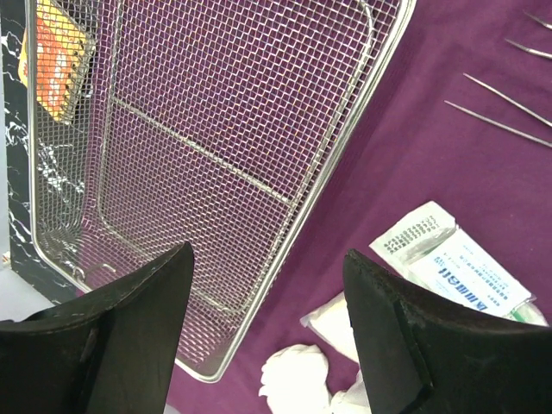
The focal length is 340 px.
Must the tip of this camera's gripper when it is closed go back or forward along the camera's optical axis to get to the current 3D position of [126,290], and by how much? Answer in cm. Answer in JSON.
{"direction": "back", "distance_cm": 5.8}

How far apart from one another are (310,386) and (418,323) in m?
0.295

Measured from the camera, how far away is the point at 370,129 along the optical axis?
23.2 centimetres

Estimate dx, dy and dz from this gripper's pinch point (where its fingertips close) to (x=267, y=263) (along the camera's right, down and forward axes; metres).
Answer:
(0.000, 0.031, 0.165)

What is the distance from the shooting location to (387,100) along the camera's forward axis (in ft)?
0.721

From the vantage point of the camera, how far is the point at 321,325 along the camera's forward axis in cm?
29.1

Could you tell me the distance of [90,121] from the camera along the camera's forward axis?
34.1 cm

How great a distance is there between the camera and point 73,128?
0.348m

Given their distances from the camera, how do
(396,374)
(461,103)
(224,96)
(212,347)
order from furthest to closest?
(212,347) > (224,96) > (461,103) > (396,374)

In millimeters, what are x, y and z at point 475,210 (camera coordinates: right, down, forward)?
(137, 1, 223)

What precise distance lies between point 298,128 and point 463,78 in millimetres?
110

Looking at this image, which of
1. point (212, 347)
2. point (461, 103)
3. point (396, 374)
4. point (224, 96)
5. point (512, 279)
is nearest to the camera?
point (396, 374)

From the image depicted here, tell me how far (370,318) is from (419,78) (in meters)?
0.166

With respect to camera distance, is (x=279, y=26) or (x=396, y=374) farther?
(x=279, y=26)

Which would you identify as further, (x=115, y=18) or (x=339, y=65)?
(x=115, y=18)

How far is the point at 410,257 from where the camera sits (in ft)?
0.819

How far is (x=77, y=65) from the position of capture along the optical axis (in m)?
0.318

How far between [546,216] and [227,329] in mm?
297

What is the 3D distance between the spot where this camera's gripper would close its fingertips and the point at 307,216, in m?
0.062

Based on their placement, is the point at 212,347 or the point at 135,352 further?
the point at 212,347

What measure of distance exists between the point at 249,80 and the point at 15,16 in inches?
11.04

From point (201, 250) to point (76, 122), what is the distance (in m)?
0.186

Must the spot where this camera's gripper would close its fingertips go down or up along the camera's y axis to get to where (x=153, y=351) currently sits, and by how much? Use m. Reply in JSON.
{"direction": "down", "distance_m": 0.024}

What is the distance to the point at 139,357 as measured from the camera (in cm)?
9.0

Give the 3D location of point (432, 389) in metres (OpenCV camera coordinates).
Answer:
(0.032, 0.036, 0.066)

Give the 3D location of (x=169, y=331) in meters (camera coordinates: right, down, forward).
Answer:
(-0.035, 0.042, 0.116)

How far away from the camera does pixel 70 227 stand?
1.270 feet
